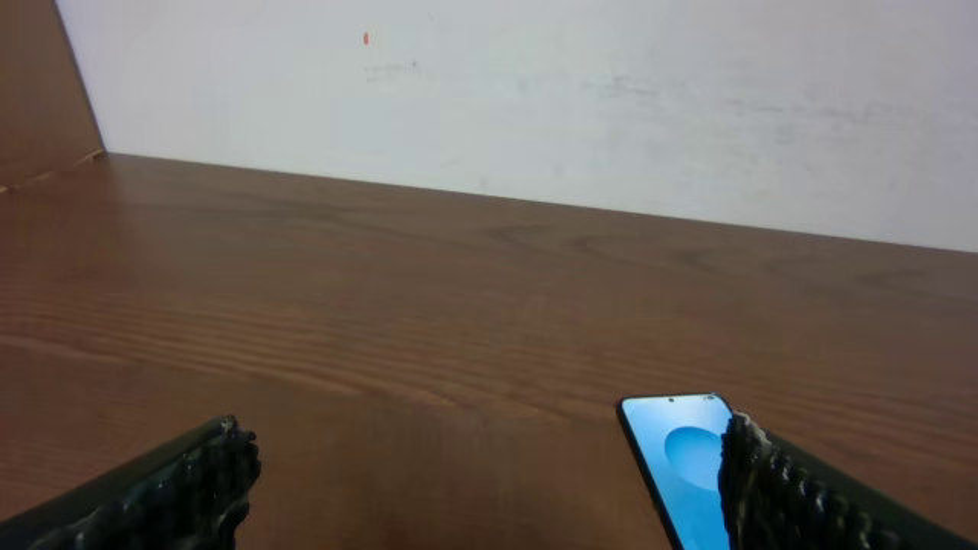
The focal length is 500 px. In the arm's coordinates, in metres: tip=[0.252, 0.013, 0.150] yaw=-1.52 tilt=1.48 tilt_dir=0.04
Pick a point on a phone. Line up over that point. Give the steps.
Phone: at (674, 425)
Spot straight below the gripper: below the picture
Gap right in the picture: about 0.127 m
Gap up in the picture: about 0.152 m
Picture right, in the arm's axes = (cos(yaw), sin(yaw)) = (cos(-1.52), sin(-1.52)) = (0.051, -0.999)
Picture up, in the arm's axes = (-sin(yaw), cos(yaw)) = (0.999, 0.051)
Move = gap right * picture right + gap up * picture up = 0.127 * (0.051, -0.999) + 0.152 * (0.999, 0.051) = (0.158, -0.119) m
Target = tip + move = (0.252, 0.013) + (0.158, -0.119) = (0.410, -0.106) m
Distance to move = sqrt(0.158^2 + (-0.119)^2) = 0.198 m
Lined up to begin with (within 0.02 m)? 0.198 >= 0.02, so no
